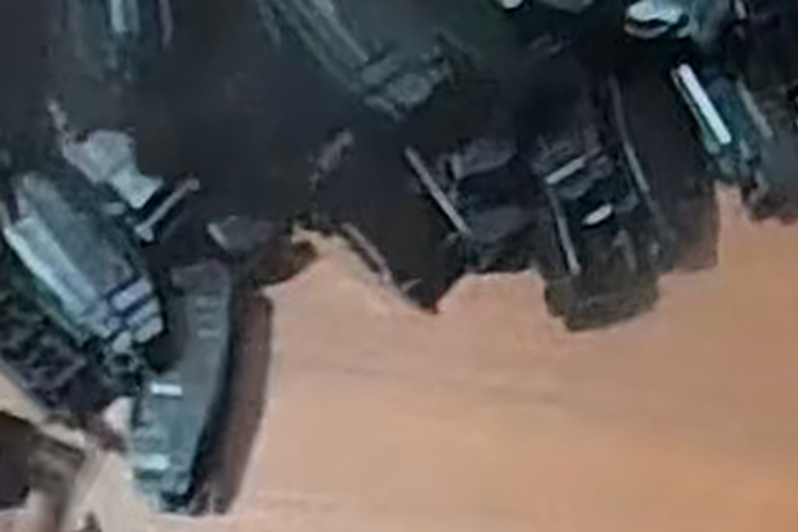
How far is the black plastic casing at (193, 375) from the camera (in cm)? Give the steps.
Endpoints: (220, 260), (152, 508)
True size ≈ 5.2 cm
Size in the image = √((220 − 152)² + (508 − 260)²) = 257 px
Focal length ≈ 1750 px
Depth = focal length × true size ÷ size in the image = 1750 × 5.2 ÷ 257 = 35.4 cm
